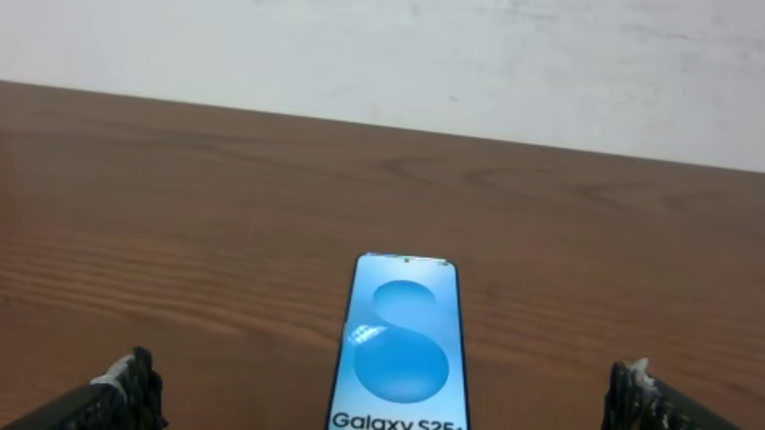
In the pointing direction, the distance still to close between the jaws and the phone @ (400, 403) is 13.6cm.
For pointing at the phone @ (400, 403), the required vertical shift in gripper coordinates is down.
